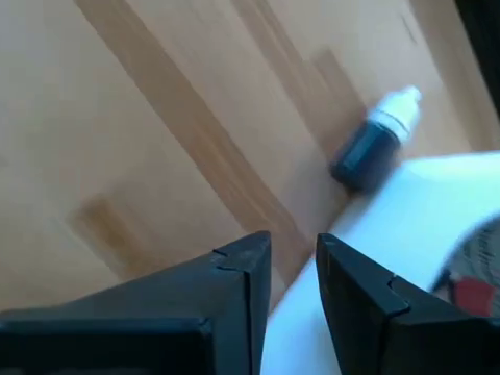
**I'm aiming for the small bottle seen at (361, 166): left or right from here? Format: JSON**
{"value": "right"}

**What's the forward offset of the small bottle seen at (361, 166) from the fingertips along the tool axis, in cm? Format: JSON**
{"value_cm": 2.8}

